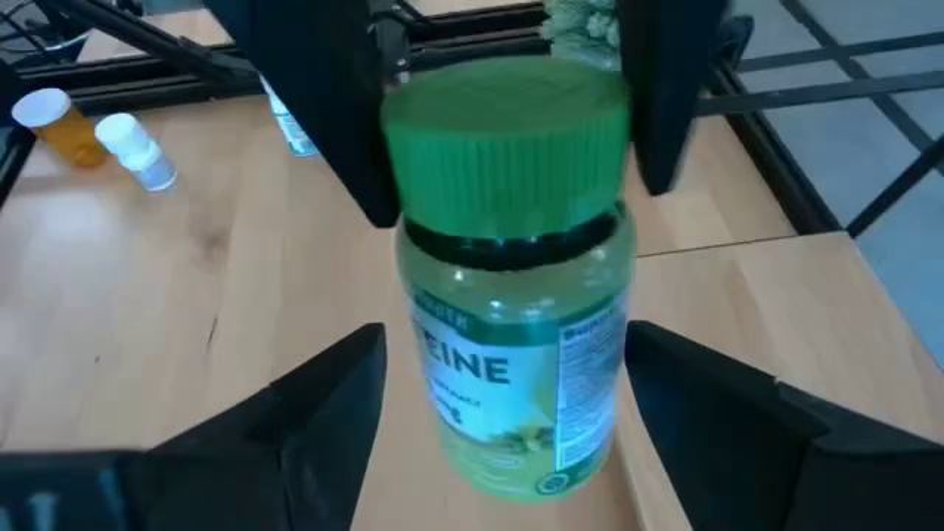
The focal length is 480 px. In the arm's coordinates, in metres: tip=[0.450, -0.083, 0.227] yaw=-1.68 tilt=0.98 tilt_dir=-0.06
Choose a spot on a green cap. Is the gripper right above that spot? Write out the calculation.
Green cap: at (509, 155)
Where the gripper would land: (516, 343)
Error right in the image ~ -0.001 m
Error up in the image ~ 0.004 m
Image right, in the arm's axes = (cos(yaw), sin(yaw)) = (cos(-1.68), sin(-1.68)) = (-0.109, -0.994)
Image up, in the arm's axes = (-sin(yaw), cos(yaw)) = (0.994, -0.109)
Move = error right * image right + error up * image up = -0.001 * (-0.109, -0.994) + 0.004 * (0.994, -0.109) = (0.004, 0.001) m
Goal = tip + move = (0.450, -0.083) + (0.004, 0.001) = (0.454, -0.082) m
Distance to move = sqrt(0.004**2 + 0.001**2) = 0.004 m
Lined up (within 0.02 m)? 0.004 < 0.02, so yes
